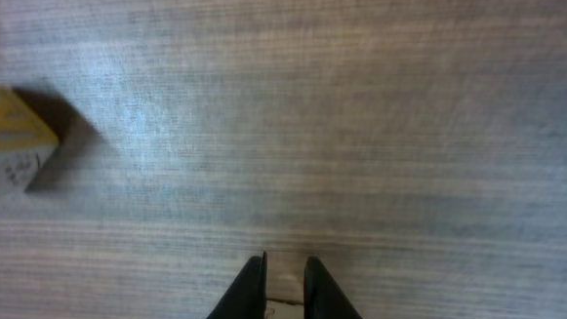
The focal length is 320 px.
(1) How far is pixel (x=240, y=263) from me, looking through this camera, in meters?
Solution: 0.116 meters
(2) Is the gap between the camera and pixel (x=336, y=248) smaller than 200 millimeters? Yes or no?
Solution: yes
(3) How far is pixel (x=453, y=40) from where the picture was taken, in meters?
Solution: 0.095 meters
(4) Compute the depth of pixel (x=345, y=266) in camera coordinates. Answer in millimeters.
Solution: 110 millimeters
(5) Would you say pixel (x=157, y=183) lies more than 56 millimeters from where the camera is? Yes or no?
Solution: yes
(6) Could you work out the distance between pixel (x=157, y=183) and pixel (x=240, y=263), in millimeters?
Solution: 42 millimeters
